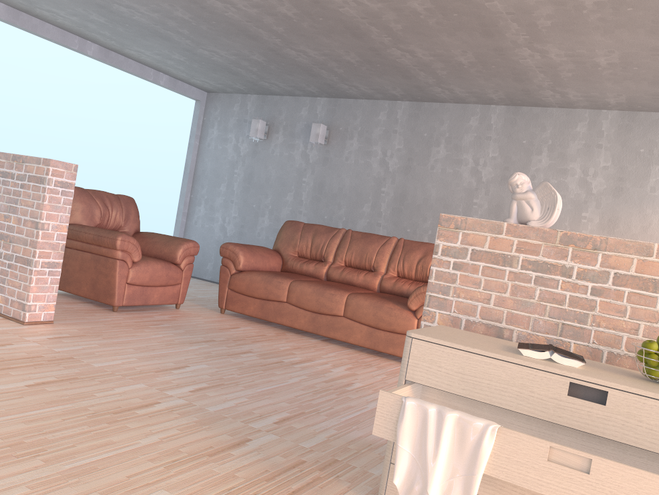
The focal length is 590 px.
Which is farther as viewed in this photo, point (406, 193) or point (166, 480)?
point (406, 193)

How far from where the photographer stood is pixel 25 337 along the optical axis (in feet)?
11.3

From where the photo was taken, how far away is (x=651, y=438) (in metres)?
1.64

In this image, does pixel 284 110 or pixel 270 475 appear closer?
pixel 270 475

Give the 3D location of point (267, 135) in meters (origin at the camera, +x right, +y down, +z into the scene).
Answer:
(-0.78, -1.40, 7.42)

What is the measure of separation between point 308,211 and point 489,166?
85.7 inches

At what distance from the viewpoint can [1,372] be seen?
2.76 metres

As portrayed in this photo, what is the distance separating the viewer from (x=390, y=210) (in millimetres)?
6542

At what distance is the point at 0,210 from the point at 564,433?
3668 millimetres

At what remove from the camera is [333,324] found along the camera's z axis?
190 inches

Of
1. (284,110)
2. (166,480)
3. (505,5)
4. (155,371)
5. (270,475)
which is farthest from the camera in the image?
(284,110)

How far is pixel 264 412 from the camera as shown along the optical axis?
2829mm

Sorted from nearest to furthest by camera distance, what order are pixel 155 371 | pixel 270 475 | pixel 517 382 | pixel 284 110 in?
pixel 517 382 < pixel 270 475 < pixel 155 371 < pixel 284 110

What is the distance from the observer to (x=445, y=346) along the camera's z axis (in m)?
1.95

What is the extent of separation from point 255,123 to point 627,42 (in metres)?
4.46

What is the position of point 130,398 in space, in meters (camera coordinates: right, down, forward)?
(-0.91, 0.69, 2.70)

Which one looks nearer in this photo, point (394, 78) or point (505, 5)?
point (505, 5)

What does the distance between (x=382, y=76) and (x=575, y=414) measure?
14.8 ft

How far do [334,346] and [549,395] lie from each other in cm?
309

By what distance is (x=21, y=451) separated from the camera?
1994mm

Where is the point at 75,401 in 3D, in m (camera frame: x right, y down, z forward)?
(-1.09, 0.66, 2.55)

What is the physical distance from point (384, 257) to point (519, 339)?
3.17 metres

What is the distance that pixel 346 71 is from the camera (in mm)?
5765
